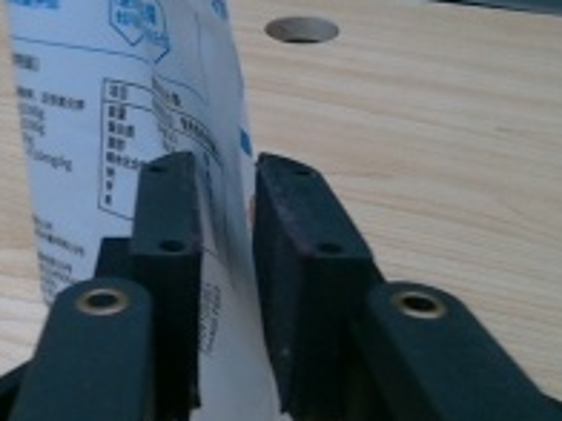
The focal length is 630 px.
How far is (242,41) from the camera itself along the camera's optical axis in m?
0.405

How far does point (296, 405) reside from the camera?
8.3cm

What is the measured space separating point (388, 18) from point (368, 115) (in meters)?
0.137

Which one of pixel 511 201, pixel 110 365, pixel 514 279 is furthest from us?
pixel 511 201

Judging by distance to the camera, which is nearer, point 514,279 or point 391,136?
point 514,279

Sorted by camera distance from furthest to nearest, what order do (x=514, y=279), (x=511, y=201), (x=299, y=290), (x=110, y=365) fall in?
(x=511, y=201) > (x=514, y=279) > (x=299, y=290) > (x=110, y=365)

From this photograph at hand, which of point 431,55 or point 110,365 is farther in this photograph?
point 431,55

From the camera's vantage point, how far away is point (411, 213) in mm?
270

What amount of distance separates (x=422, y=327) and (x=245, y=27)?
0.381m

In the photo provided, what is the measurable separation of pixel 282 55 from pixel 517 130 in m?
0.141

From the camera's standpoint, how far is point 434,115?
0.336 m

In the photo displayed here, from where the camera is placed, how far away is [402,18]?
43.9 centimetres

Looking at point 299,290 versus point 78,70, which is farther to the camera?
point 78,70

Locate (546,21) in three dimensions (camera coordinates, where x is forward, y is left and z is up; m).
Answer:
(0.439, -0.172, 0.125)

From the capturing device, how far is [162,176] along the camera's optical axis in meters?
0.091

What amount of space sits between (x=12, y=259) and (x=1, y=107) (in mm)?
130

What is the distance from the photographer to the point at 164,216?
81 millimetres

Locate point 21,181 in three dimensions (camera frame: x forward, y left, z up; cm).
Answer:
(27.2, 11.9, 1.3)

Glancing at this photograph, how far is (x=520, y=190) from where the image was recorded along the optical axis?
0.937ft

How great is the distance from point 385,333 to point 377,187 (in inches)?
8.58

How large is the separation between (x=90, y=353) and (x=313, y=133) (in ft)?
0.873

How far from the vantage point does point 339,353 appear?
0.081m

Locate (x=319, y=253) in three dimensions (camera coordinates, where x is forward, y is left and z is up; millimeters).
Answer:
(77, -4, -5)
